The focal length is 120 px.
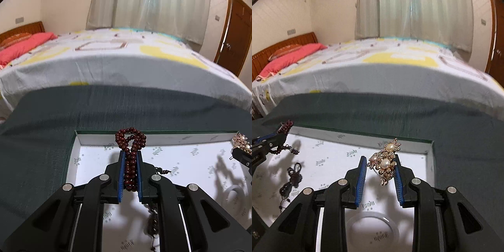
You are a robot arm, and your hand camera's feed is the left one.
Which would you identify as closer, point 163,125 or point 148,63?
point 163,125

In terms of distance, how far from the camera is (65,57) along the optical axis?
311 mm

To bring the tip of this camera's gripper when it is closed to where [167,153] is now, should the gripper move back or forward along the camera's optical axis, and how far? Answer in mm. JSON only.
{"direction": "forward", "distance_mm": 49}

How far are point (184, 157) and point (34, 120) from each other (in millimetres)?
320

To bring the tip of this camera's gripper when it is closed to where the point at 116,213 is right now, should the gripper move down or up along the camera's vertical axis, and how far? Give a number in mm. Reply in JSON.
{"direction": "down", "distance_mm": 75}

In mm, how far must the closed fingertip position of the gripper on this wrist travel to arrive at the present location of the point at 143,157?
50

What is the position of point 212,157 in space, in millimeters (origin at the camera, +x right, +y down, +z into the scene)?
(159, 59, 174)

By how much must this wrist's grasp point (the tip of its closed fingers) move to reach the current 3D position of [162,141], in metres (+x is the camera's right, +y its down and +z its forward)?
(0.052, -0.009, 0.050)

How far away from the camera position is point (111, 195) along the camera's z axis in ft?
0.20

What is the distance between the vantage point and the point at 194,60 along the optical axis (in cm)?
37.1

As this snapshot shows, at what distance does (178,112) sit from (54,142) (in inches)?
10.74

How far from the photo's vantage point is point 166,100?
294 millimetres

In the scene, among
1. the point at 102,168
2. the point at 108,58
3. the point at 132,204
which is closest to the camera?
the point at 132,204

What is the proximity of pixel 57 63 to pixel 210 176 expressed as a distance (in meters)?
0.49

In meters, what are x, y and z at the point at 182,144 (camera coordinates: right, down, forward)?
(0.096, 0.032, 0.188)

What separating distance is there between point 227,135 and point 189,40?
1.70 meters

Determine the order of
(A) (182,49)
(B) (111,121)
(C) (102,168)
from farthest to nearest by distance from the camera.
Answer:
(A) (182,49)
(B) (111,121)
(C) (102,168)

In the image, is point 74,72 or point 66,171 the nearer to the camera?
point 66,171

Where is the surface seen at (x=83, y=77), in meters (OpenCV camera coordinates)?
(-0.132, -0.151, 0.333)

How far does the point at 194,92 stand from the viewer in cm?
34.0

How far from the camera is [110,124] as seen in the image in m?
0.23

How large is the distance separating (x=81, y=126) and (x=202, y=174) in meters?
0.23

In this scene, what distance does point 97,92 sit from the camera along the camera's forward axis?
0.30 m

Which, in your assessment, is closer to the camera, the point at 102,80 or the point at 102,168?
the point at 102,168

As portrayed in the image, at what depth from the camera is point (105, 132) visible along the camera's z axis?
0.16m

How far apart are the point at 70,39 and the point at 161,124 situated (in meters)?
0.94

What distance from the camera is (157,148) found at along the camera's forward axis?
0.606 feet
